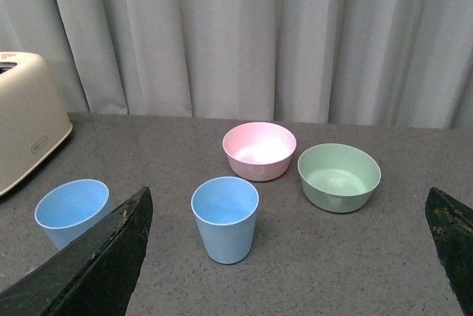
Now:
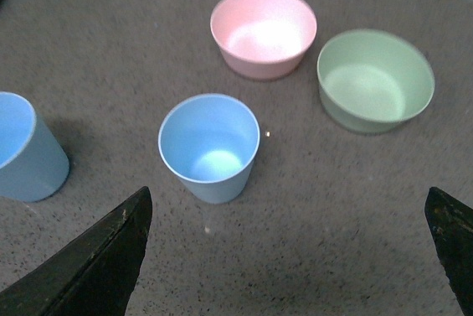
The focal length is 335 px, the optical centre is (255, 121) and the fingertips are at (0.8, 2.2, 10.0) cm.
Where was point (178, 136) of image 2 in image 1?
[202, 206]
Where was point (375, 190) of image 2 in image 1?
[350, 251]
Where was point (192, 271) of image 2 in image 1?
[210, 315]
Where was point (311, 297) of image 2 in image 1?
out of view
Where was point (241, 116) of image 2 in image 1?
[246, 191]
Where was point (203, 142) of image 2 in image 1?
[218, 213]
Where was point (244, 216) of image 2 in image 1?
[249, 273]
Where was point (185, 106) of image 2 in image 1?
[208, 183]
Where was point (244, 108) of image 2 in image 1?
[248, 184]
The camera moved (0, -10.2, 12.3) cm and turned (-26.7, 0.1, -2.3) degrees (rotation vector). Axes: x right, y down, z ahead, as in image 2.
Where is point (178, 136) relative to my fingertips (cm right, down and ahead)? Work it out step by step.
Same point in image 1: (202, 206)
Lens distortion: small
Corrected for the turn = (202, 206) rotated by (26.7, -0.1, 2.3) degrees = (202, 45)
Disparity in y = 45 - 136 = -91 px
Pixels from centre = 45 - 121 = -76 px
Depth = (focal length × move down - pixels from centre × move ahead) / disparity = (335 × (-10.2) - (-76) × 12.3) / (-91) = (-3417 - (-934.8)) / (-91) = -2482.2 / (-91) = 27.3 cm
Right of the camera = (x - centre x) × depth / focal length = (178 - 255) × 27.3 / 335 = -6.3 cm
Down from the camera = (y - centre y) × depth / focal length = (136 - 121) × 27.3 / 335 = 1.2 cm
From the fingertips = (right, down, depth) - fingertips = (-6.3, 1.2, 27.3) - (0.8, 2.2, 10.0) = (-7.1, -1.0, 17.3) cm
Between the fingers? no
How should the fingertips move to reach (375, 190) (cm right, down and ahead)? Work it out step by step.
Same point in image 1: (350, 251)
Lens distortion: small
Corrected for the turn = (350, 251) rotated by (26.7, -0.1, 2.3) degrees = (341, 92)
Disparity in y = 92 - 190 = -98 px
Pixels from centre = 92 - 121 = -29 px
Depth = (focal length × move down - pixels from centre × move ahead) / disparity = (335 × (-10.2) - (-29) × 12.3) / (-98) = (-3417 - (-356.7)) / (-98) = -3060.3 / (-98) = 31.2 cm
Right of the camera = (x - centre x) × depth / focal length = (375 - 255) × 31.2 / 335 = 11.2 cm
Down from the camera = (y - centre y) × depth / focal length = (190 - 121) × 31.2 / 335 = 6.4 cm
From the fingertips = (right, down, depth) - fingertips = (11.2, 6.4, 31.2) - (0.8, 2.2, 10.0) = (10.4, 4.2, 21.2) cm
Between the fingers? no
